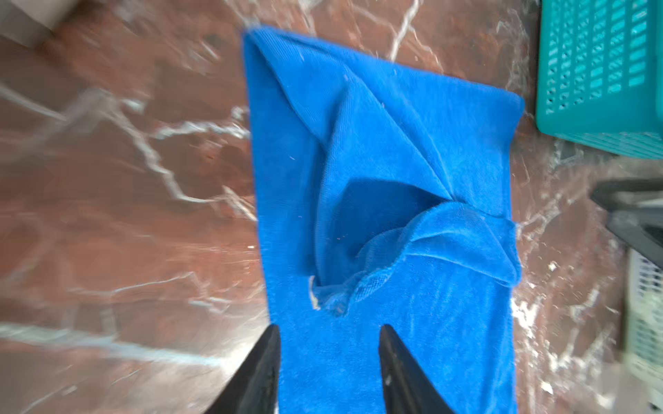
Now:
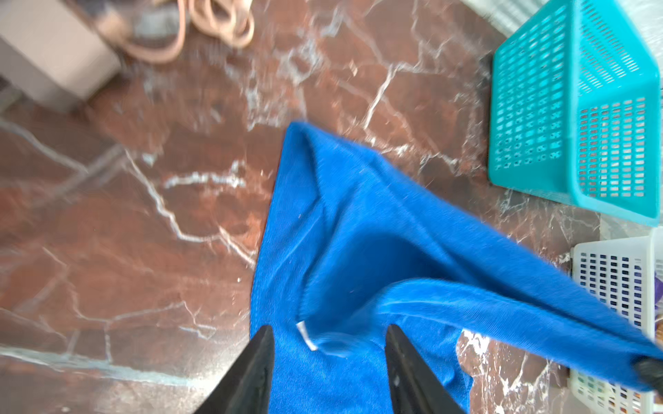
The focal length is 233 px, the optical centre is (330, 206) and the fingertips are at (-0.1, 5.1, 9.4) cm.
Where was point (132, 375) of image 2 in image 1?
[140, 352]
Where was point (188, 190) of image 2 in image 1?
[184, 142]
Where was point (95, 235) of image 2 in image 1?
[81, 195]
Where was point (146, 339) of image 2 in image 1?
[153, 314]
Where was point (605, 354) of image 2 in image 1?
out of view
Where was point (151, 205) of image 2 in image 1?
[143, 160]
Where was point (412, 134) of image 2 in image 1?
[446, 72]
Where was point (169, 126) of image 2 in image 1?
[155, 64]
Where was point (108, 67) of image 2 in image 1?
out of view
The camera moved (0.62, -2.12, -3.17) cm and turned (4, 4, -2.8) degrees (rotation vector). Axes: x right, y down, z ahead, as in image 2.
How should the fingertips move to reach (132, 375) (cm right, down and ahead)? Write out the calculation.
Match in image 1: (140, 352)
Lens distortion: small
With the camera's turn undone = (140, 352) rotated by (-4, -4, 2.8) degrees = (92, 375)
Disparity in x = 92 - 132 = -40 px
Pixels from centre = 92 - 330 = -238 px
Depth = (focal length * move right - pixels from centre * move ahead) / disparity = (233 * 0.62 - (-238) * (-3.17)) / (-40) = (144.46 - 754.46) / (-40) = -610 / (-40) = 15.2 cm
Right of the camera ≈ -13.0 cm
Down from the camera ≈ 10.4 cm
From the fingertips = (right, down, depth) - fingertips = (-13.0, 10.4, 15.2) - (-0.1, 5.1, 9.4) = (-12.9, 5.3, 5.8) cm
If I closed now, would that point be between the fingertips? no
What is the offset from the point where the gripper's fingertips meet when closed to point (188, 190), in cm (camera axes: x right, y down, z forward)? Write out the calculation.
Match in image 1: (184, 142)
Lens distortion: small
With the camera's turn undone = (184, 142) rotated by (-4, -4, 2.8) degrees = (166, 149)
Disparity in y = 149 - 190 = -41 px
Pixels from centre = 149 - 206 = -57 px
Depth = (focal length * move down - pixels from centre * move ahead) / disparity = (233 * (-2.12) - (-57) * (-3.17)) / (-41) = (-493.96 - 180.69) / (-41) = -674.65 / (-41) = 16.5 cm
Right of the camera = (x - centre x) * depth / focal length = (188 - 330) * 16.5 / 233 = -10.1 cm
Down from the camera = (y - centre y) * depth / focal length = (190 - 206) * 16.5 / 233 = -1.1 cm
From the fingertips = (right, down, depth) - fingertips = (-10.1, -1.1, 16.5) - (-0.1, 5.1, 9.4) = (-10.0, -6.2, 7.1) cm
If I closed now, would that point be between the fingertips? no
